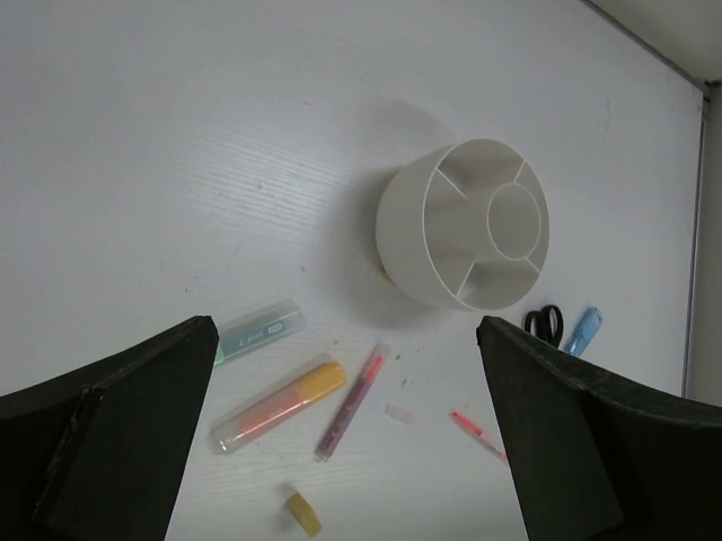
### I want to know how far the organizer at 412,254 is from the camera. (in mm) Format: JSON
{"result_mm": 352}

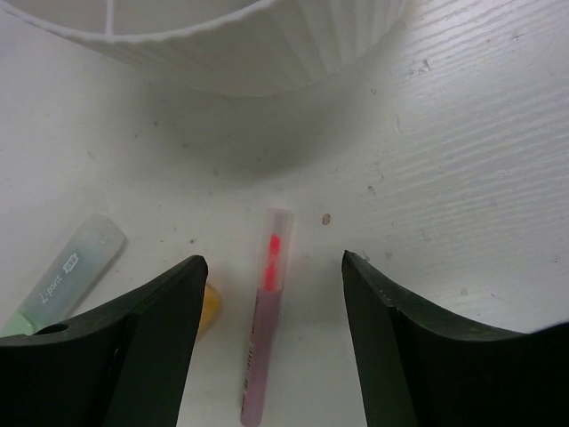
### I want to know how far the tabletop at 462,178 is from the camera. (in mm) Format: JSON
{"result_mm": 148}

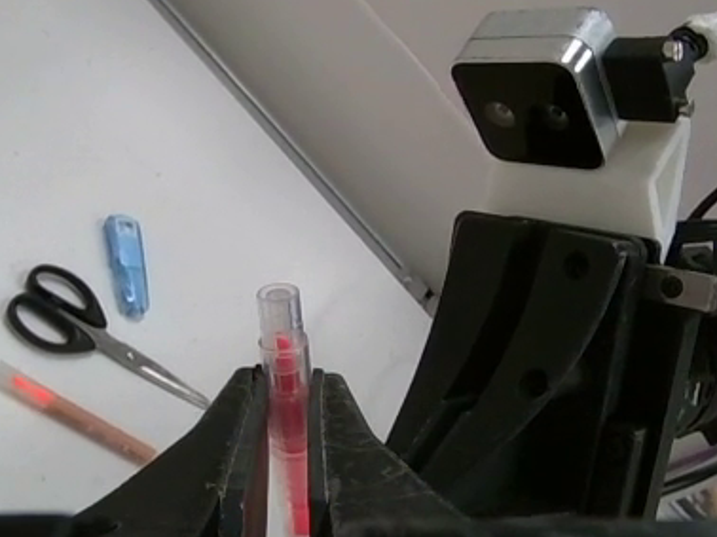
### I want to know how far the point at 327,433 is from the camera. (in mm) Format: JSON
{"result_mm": 105}

